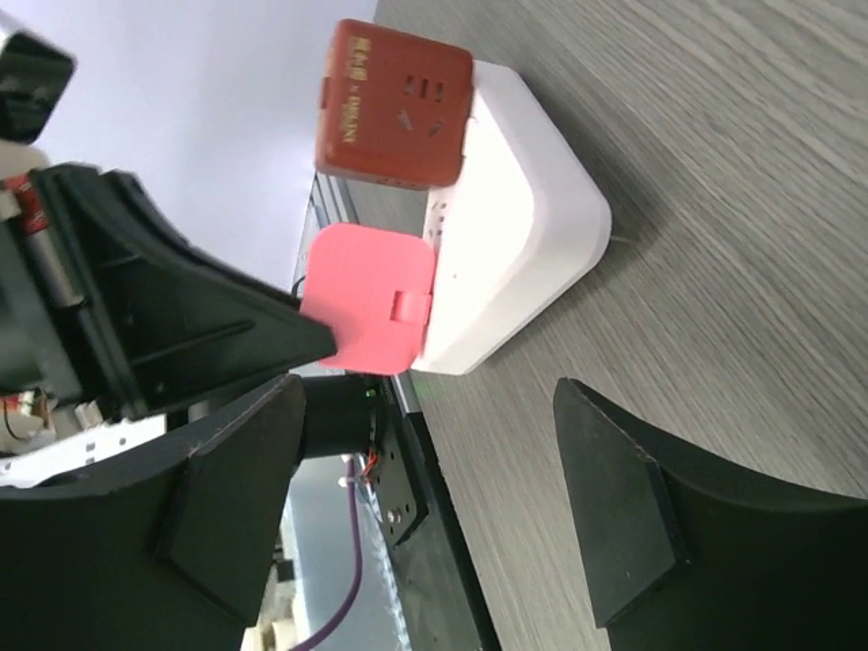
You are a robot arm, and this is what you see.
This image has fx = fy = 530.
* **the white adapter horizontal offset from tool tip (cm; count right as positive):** 3.0
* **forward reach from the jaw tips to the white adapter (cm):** 5.3
